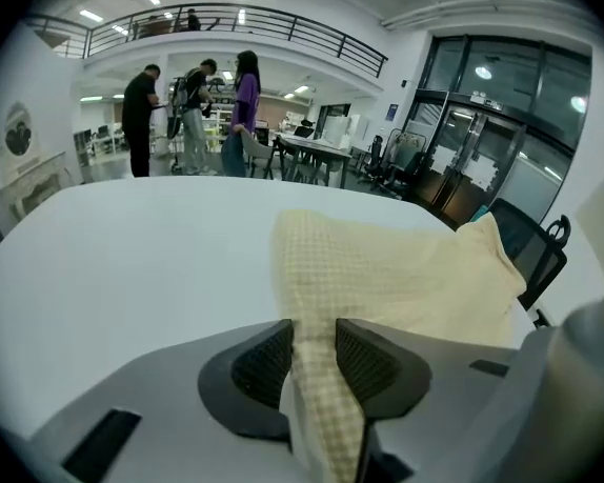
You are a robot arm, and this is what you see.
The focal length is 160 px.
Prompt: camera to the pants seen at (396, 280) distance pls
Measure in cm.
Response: 14.8 centimetres

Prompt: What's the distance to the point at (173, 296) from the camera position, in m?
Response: 0.113 metres

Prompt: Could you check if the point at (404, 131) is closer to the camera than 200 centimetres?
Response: no

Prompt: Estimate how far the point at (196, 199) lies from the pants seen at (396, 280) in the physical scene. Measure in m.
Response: 0.307 metres

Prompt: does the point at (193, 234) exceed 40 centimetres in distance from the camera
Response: no

